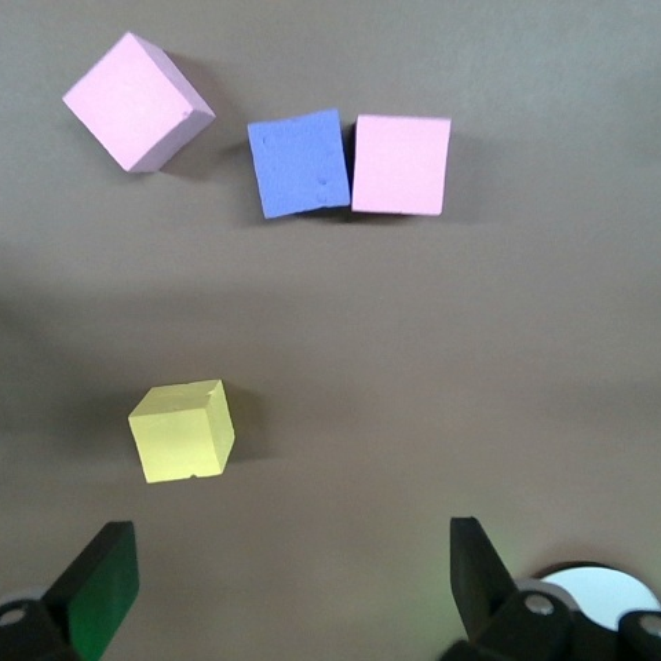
To be level with the pink block at (135, 99), the gripper must still advance 7.8 in.
The separation between the fingertips and the yellow block at (181, 423) measures 10.2 in.
Measured against the claw, the pink block at (135, 99) lies left.
The up/down move of the end effector in its own frame that lines it up with the pink block at (135, 99) is 7.4 in up.
